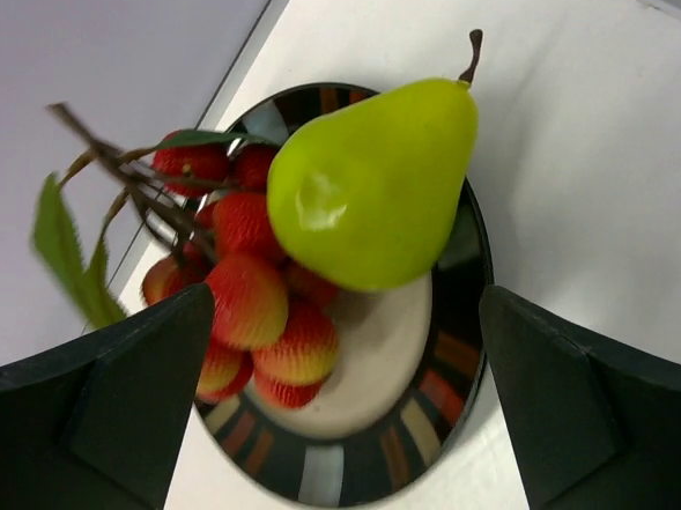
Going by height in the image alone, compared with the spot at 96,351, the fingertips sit higher.
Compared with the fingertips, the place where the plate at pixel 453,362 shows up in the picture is lower.
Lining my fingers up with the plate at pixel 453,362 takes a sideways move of 4.6 cm to the right.
